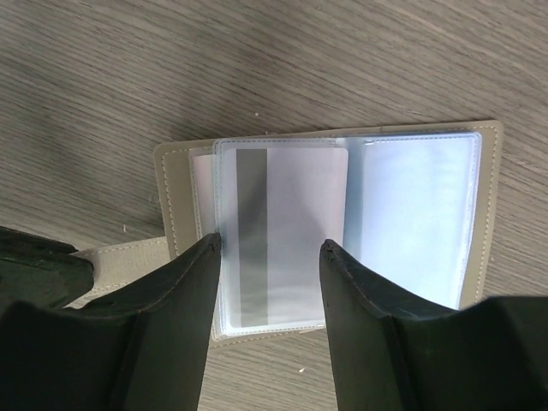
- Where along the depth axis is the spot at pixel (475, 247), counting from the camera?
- 17.5 centimeters.
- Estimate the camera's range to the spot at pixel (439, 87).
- 15.1 centimeters.
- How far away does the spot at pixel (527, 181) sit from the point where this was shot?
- 16.6 centimeters.
